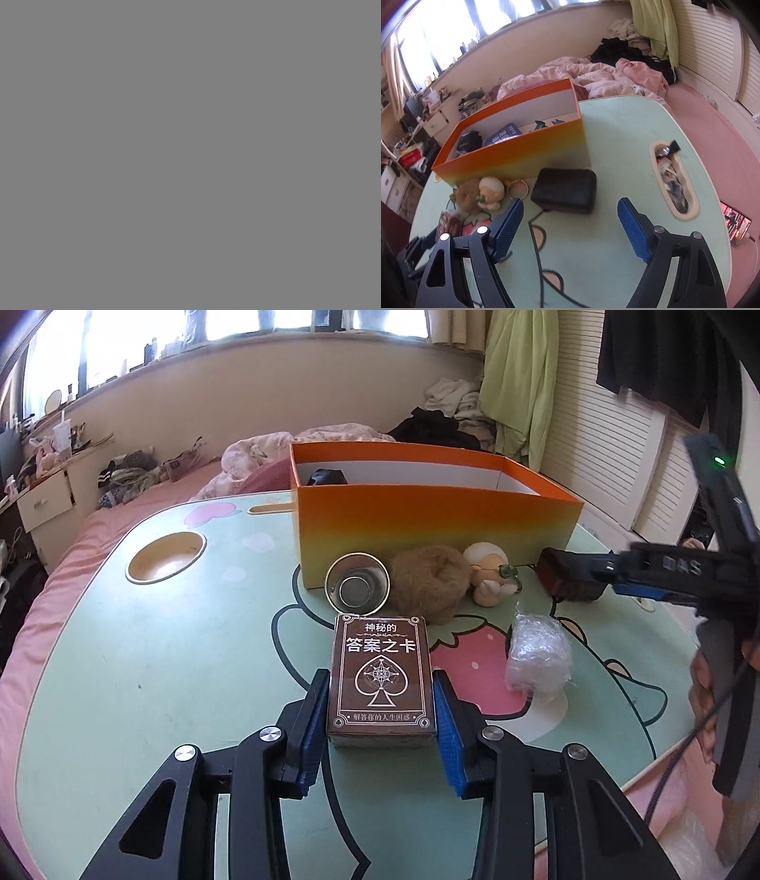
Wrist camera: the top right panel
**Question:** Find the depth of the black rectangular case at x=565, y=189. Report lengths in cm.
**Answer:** About 15.3cm from the camera.

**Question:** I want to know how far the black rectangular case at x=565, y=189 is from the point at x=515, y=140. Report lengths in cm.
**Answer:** Looks like 7.4cm.

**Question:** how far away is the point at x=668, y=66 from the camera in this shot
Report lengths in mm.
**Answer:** Around 666mm.

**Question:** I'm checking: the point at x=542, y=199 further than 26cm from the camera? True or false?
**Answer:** false

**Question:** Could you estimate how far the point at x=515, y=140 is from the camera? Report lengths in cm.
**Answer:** Maybe 14.2cm.

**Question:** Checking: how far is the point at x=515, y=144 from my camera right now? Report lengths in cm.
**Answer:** I'd say 14.6cm.

